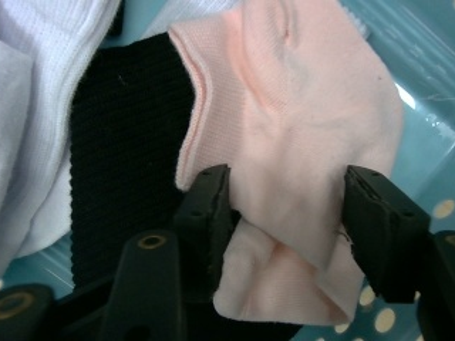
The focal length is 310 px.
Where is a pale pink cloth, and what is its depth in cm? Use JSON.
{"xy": [296, 117], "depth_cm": 10.0}
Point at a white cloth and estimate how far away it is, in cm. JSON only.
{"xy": [50, 31], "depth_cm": 9.2}
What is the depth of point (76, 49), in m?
0.091
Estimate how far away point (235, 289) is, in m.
0.114
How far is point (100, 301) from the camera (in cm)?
6.3
